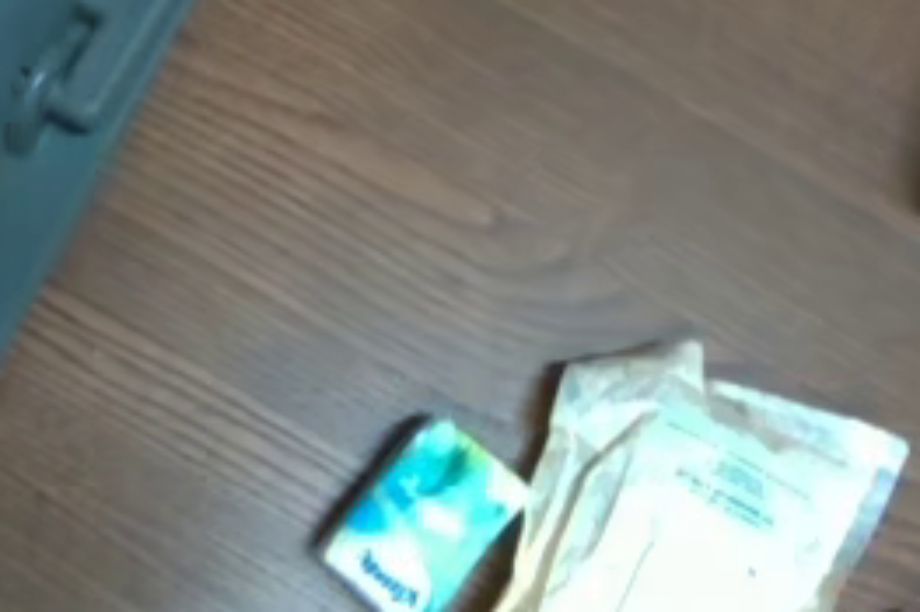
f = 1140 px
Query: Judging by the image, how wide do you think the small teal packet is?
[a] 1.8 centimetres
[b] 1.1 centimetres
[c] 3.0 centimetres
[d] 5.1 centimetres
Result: d
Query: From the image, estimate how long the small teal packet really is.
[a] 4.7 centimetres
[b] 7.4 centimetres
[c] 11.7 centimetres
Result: b
